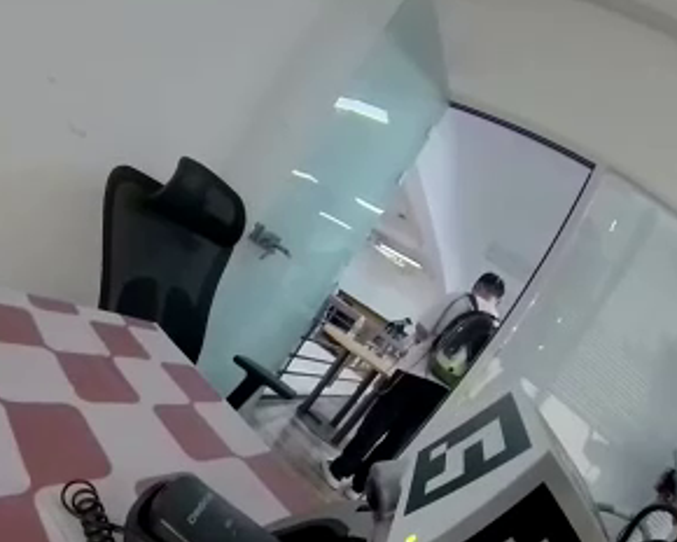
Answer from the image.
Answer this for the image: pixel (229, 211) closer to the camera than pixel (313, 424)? Yes
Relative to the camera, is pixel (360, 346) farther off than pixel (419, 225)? No
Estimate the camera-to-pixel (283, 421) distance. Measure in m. 2.51 m
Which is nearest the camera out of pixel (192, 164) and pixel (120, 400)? Pixel (120, 400)
